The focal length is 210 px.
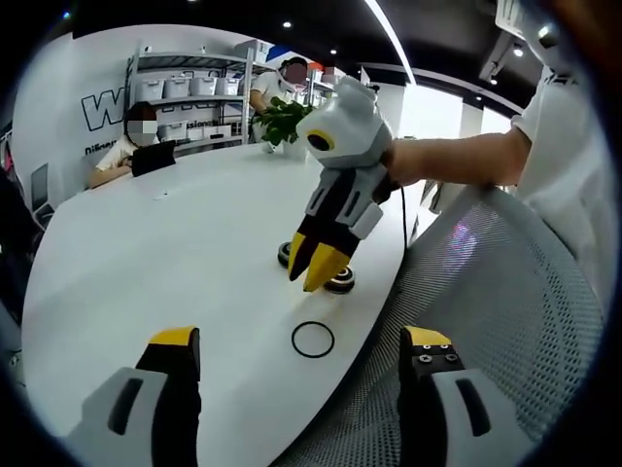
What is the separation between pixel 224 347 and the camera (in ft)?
0.56

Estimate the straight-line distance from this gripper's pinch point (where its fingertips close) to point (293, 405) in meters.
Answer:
0.09

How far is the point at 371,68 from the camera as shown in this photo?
4.08 m

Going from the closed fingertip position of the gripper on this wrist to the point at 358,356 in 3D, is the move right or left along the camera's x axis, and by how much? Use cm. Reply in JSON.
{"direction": "right", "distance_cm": 4.9}

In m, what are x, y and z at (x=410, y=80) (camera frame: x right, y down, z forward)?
(2.683, -4.034, 3.656)

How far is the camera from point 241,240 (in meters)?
0.33

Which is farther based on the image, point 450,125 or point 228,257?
point 450,125

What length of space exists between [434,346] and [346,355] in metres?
0.12

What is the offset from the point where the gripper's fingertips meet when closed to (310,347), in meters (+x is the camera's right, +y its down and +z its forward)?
(0.000, 0.053, 0.069)

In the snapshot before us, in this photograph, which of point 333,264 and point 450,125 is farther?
point 450,125

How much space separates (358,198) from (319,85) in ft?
14.41

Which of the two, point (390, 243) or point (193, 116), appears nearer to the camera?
point (390, 243)

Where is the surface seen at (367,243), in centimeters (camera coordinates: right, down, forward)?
(10.9, 1.3, 35.6)

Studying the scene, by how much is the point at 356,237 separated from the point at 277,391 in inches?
6.11

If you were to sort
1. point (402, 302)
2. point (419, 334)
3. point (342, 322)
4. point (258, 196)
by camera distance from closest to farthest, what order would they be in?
point (419, 334) → point (342, 322) → point (402, 302) → point (258, 196)

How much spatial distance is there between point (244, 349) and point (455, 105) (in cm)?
631.0

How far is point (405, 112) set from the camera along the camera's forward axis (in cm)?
435.2

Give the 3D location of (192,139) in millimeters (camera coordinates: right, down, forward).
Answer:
(-1387, -1176, 2026)

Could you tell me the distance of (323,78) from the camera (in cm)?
353.5

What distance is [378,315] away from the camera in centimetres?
22.7

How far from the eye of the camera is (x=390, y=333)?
0.21m

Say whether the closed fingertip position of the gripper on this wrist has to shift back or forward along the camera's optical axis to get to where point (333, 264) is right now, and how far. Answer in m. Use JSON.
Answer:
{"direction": "forward", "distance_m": 0.063}

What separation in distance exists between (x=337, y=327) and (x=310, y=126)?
0.20 m

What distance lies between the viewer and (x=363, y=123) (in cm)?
15.3

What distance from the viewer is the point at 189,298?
215mm

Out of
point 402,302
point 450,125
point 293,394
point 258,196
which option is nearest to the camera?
point 293,394

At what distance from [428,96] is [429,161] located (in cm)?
600.3
